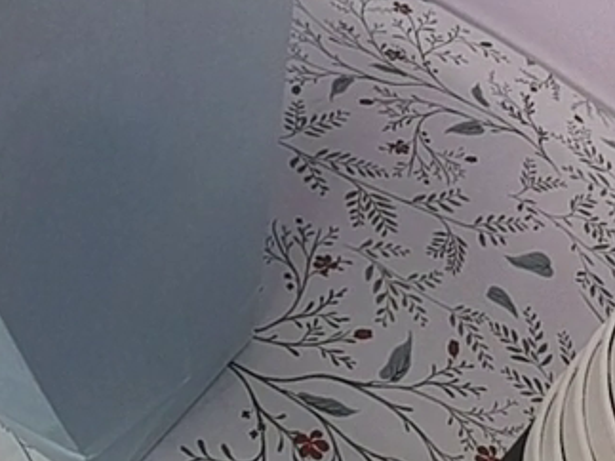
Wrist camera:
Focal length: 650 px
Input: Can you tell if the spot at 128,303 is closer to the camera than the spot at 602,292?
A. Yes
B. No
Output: A
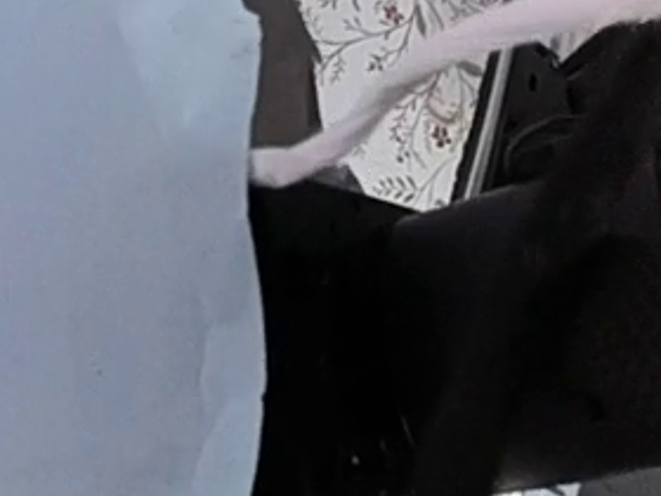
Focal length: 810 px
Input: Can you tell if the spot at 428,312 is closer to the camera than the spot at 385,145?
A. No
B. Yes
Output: B
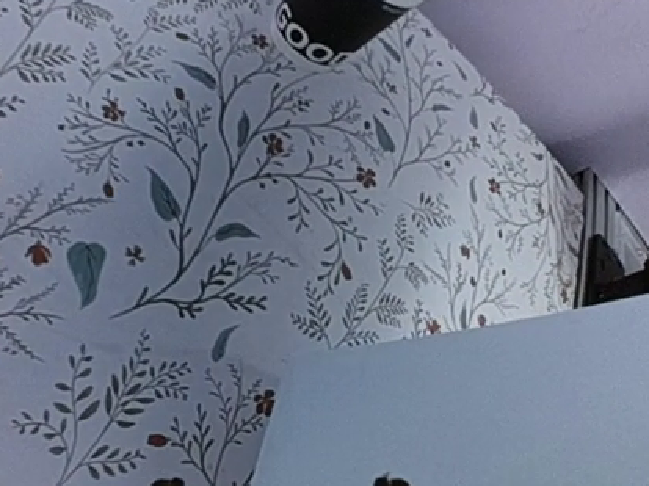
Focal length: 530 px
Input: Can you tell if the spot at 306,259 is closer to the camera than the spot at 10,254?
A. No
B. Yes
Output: A
